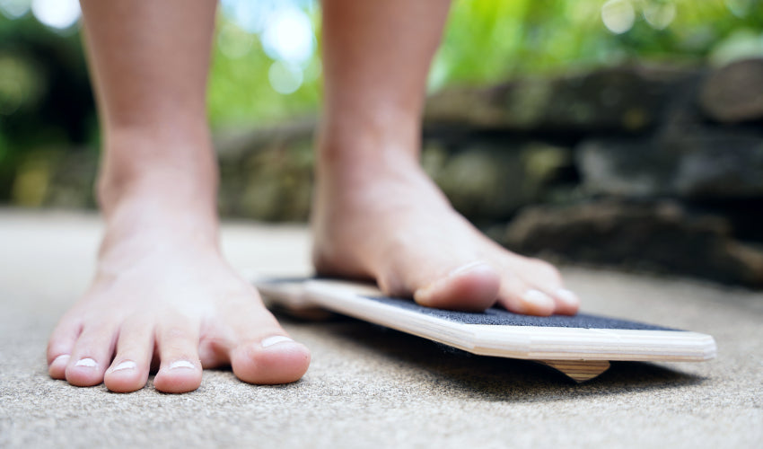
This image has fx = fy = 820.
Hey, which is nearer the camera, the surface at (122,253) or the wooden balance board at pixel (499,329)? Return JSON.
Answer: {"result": "wooden balance board at pixel (499,329)"}
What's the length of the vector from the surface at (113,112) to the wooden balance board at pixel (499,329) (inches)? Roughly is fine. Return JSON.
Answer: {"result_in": 9}
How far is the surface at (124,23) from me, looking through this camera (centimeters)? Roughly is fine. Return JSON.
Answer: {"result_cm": 39}
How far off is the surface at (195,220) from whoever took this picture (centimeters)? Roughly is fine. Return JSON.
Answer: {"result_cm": 40}
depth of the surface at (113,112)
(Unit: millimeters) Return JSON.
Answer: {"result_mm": 415}
